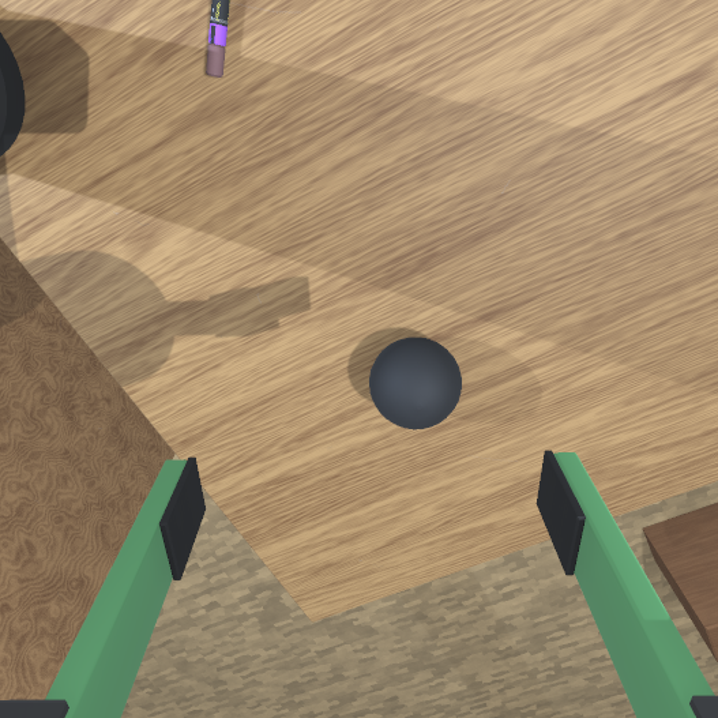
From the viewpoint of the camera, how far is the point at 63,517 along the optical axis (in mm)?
687

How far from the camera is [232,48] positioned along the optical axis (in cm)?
28.2

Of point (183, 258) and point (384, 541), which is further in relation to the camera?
point (384, 541)

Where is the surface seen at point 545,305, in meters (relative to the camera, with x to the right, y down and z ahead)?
(0.117, -0.033, 0.346)

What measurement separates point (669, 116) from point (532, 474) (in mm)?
245

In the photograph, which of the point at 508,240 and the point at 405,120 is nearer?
the point at 405,120

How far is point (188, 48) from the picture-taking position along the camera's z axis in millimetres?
282

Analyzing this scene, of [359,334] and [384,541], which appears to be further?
[384,541]

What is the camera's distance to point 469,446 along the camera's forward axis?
0.394m

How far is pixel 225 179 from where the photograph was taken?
31.1cm

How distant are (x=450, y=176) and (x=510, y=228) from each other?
1.88 inches

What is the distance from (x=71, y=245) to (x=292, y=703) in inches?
80.08

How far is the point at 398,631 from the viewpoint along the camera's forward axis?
5.726ft

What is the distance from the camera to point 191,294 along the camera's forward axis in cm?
34.3

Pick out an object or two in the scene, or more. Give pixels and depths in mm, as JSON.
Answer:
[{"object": "ball", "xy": [416, 383], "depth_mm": 310}]

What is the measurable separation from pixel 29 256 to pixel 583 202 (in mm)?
333

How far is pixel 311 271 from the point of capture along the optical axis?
0.336 meters

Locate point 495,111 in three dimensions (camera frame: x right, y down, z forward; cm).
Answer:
(7.3, -13.4, 29.5)
